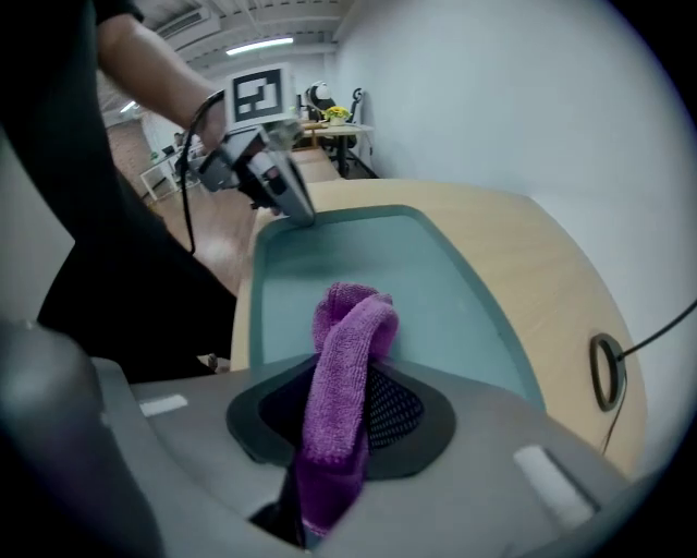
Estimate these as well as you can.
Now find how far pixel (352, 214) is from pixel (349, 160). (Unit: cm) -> roughly 302.8 centimetres
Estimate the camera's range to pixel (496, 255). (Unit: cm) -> roughly 19.9 centimetres
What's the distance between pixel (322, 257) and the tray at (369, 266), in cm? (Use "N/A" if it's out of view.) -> roughly 5.5 centimetres
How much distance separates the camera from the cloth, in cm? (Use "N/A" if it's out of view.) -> roughly 7.7 centimetres
